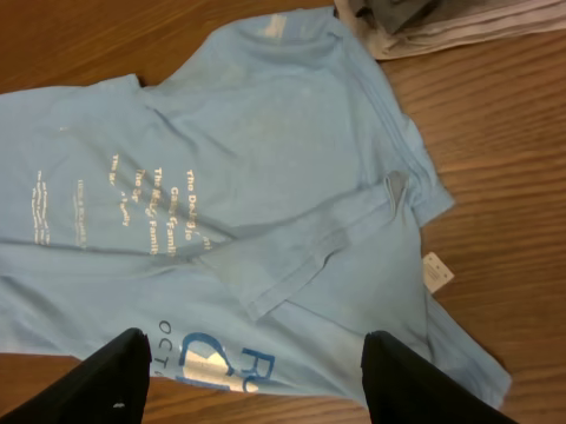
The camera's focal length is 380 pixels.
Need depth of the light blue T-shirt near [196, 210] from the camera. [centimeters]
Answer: 38.9
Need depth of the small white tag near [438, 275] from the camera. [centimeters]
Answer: 31.4
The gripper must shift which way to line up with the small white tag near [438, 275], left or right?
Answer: right
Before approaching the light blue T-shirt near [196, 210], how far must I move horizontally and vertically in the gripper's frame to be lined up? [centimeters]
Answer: left by 6.1, down by 9.0
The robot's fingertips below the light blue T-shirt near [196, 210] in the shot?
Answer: yes
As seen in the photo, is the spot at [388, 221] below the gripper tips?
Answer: no
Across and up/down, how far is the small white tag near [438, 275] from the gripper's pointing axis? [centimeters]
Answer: right by 15.0, down by 10.8
